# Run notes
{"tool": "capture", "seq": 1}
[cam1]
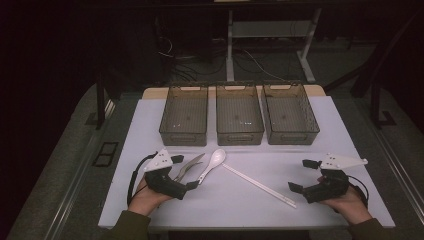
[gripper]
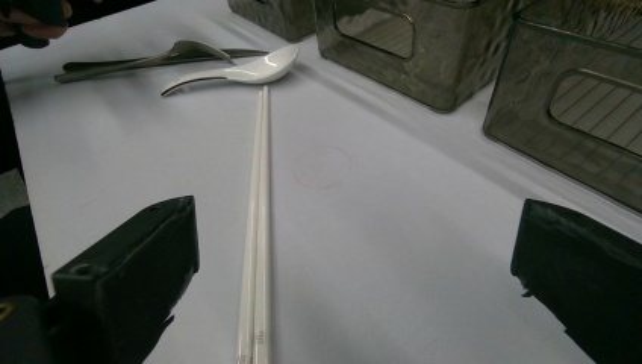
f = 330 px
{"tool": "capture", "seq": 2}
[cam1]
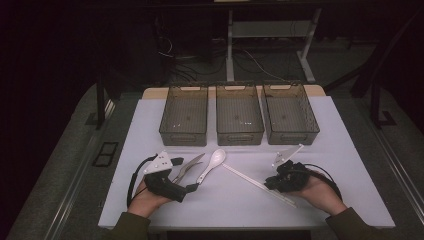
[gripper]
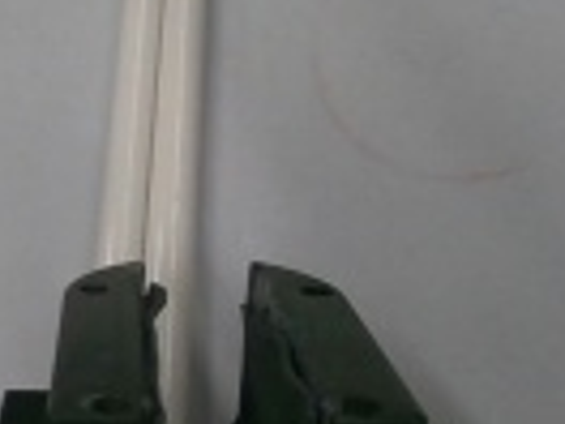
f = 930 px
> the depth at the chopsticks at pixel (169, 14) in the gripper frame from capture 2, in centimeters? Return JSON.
{"answer_cm": 14.1}
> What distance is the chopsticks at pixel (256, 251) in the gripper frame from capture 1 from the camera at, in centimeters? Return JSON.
{"answer_cm": 18.3}
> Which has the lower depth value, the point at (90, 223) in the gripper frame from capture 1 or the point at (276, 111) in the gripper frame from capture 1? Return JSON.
{"answer": "point at (90, 223) in the gripper frame from capture 1"}
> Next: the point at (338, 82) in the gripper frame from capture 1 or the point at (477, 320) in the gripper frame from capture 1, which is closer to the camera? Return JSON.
{"answer": "point at (477, 320) in the gripper frame from capture 1"}
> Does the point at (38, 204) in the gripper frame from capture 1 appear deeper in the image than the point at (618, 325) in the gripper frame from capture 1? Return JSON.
{"answer": true}
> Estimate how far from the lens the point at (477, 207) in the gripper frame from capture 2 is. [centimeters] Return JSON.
{"answer_cm": 13.3}
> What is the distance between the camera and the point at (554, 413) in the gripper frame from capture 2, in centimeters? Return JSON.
{"answer_cm": 12.5}
